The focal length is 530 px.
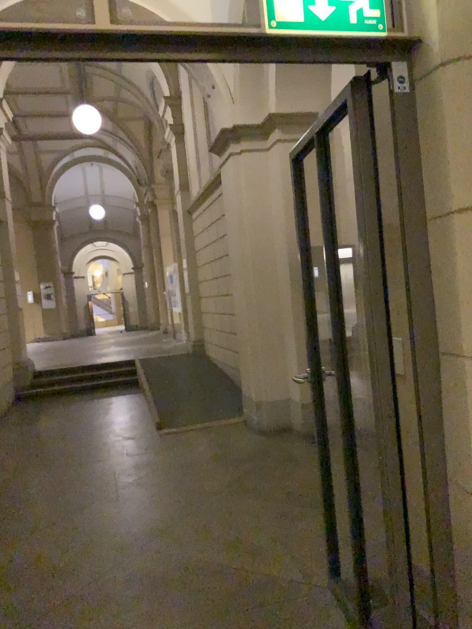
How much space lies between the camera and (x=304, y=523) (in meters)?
3.21

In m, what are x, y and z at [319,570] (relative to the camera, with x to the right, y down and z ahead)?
(0.43, 1.32, 2.64)

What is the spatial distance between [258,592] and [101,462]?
2.61m

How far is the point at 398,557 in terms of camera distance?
1.73m

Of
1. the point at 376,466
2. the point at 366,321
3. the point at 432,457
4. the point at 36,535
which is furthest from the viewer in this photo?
the point at 36,535

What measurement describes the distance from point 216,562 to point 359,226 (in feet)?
6.65

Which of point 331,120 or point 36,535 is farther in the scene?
point 36,535

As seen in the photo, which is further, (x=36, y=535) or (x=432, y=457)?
(x=36, y=535)

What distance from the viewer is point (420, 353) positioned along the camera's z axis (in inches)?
63.9

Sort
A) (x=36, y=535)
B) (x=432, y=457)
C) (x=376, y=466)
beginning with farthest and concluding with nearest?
(x=36, y=535) → (x=376, y=466) → (x=432, y=457)

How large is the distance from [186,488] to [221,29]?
130 inches

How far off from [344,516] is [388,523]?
49 centimetres

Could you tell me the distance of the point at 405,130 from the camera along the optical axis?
1574 millimetres

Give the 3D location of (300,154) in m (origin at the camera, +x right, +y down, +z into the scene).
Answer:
(0.26, -0.61, 2.10)

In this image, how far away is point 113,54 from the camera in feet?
4.53

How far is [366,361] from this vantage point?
6.08 ft

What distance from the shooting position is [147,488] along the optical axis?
400 cm

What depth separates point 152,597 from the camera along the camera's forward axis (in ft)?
8.41

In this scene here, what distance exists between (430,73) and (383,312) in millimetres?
711

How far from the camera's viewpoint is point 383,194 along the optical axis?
1688 mm

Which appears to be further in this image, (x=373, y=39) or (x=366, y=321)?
(x=366, y=321)

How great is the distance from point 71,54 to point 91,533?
2.90 metres

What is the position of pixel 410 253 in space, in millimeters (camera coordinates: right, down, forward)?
(533, -165, 1593)
